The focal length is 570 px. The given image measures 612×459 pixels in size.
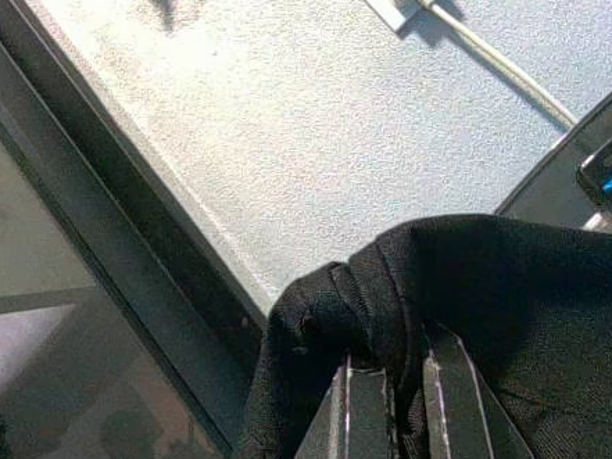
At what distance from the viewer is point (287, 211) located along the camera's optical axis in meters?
0.593

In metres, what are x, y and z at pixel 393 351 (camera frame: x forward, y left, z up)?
(0.090, -0.014, -0.020)

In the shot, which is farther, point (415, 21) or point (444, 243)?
point (415, 21)

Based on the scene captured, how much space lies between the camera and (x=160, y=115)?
0.633m

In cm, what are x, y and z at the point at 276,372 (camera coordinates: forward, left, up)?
(10.4, 0.5, -2.6)

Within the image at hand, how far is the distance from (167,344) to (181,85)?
28.3 centimetres

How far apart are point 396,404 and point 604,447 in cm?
3.7

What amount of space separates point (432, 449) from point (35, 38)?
664 millimetres

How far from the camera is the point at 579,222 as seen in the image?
34.9 centimetres

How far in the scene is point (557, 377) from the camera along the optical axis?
0.101m

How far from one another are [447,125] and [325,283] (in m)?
0.464

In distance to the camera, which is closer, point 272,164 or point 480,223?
point 480,223

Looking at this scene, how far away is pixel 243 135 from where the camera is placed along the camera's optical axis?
605mm

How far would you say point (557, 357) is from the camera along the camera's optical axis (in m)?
0.103

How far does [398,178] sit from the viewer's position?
0.553 meters

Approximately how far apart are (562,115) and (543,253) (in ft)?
1.476

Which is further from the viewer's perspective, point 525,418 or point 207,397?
point 207,397

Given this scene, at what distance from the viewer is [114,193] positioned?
0.577m

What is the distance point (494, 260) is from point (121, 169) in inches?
20.63

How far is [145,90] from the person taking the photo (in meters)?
0.638

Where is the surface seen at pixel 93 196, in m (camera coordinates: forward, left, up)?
(0.561, 0.206, 0.032)
